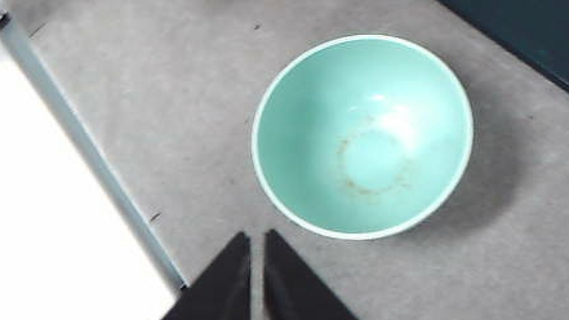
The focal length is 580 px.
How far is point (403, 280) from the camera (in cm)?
33.3
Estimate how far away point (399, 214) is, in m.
0.334
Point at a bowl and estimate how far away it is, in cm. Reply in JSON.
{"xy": [363, 133], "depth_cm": 37.4}
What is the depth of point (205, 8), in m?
0.463
